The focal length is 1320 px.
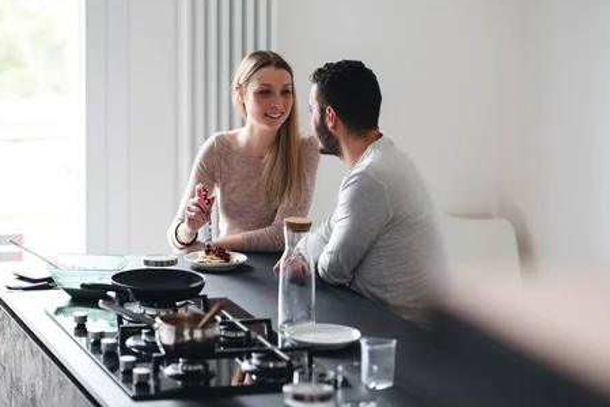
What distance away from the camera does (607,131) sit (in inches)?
189

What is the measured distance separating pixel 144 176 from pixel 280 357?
2441 millimetres

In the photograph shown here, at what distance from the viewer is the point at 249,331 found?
9.55 ft

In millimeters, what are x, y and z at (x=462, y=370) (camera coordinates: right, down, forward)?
(330, 350, 2766)

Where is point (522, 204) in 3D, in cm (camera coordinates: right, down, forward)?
(89, 1, 540)

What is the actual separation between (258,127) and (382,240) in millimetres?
994

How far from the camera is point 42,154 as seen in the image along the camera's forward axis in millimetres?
4998

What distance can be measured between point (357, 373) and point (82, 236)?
256cm

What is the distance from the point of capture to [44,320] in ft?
10.8

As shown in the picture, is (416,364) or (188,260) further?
(188,260)

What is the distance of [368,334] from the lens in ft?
10.0

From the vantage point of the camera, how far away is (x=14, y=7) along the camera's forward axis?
16.0ft

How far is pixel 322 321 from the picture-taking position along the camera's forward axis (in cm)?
316

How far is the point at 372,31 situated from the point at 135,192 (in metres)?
1.15

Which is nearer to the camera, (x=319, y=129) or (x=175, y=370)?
(x=175, y=370)

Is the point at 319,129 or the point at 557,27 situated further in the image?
the point at 557,27

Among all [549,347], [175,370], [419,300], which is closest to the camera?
[175,370]

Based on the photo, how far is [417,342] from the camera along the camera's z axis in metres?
3.00

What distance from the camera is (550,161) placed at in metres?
5.19

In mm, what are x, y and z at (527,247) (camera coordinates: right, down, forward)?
(903, 176, 5347)

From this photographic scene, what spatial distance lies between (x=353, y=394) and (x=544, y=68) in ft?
9.61

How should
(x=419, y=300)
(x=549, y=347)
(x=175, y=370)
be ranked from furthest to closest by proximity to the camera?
(x=549, y=347) → (x=419, y=300) → (x=175, y=370)

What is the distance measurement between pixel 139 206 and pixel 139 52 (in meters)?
0.59
